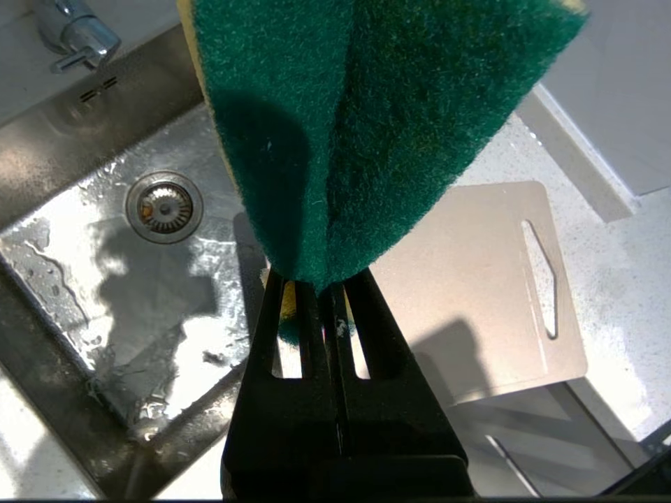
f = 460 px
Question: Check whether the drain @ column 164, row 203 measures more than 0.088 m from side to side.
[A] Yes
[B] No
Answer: A

